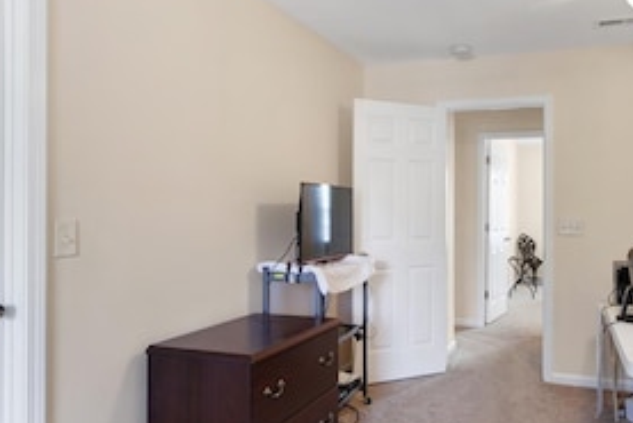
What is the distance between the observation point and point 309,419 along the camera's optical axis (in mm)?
2453

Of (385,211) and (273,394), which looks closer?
(273,394)

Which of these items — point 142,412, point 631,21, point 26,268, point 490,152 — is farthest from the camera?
point 490,152

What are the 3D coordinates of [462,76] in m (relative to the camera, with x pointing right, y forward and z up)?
(1.21, 4.02, 1.07)

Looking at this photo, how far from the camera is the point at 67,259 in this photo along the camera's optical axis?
206cm

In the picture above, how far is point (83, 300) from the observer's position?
82.7 inches

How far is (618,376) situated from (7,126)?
366cm

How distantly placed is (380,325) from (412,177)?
1144 millimetres

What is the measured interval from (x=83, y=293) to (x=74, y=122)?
62 cm

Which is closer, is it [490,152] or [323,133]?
[323,133]

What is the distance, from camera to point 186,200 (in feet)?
8.41

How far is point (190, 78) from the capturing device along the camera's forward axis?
258cm

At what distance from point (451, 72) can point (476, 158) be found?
170cm

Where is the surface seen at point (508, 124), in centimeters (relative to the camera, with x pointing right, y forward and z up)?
(209, 528, 92)

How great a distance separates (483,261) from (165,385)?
4.23 meters

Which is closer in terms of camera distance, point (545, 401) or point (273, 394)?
point (273, 394)

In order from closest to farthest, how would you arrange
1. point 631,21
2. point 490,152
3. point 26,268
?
point 26,268 < point 631,21 < point 490,152

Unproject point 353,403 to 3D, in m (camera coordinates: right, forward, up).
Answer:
(0.29, 3.47, -1.26)

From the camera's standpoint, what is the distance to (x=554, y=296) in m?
3.65

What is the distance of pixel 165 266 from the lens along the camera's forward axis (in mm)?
2442

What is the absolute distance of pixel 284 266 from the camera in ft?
9.59

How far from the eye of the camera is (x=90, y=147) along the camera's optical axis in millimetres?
2125

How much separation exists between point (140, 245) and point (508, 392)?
104 inches
